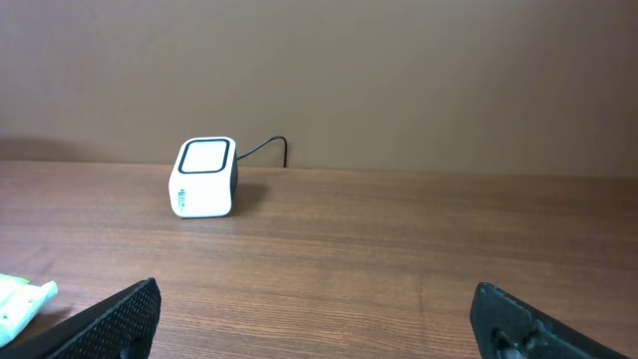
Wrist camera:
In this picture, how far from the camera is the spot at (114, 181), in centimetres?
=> The camera is 60 cm from the spot at (114, 181).
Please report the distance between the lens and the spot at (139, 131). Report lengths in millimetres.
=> About 654 mm.
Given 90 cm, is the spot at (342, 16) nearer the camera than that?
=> Yes
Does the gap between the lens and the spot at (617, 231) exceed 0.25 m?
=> Yes
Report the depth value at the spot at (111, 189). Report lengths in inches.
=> 23 in.
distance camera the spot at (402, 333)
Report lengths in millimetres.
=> Roughly 297 mm from the viewpoint.
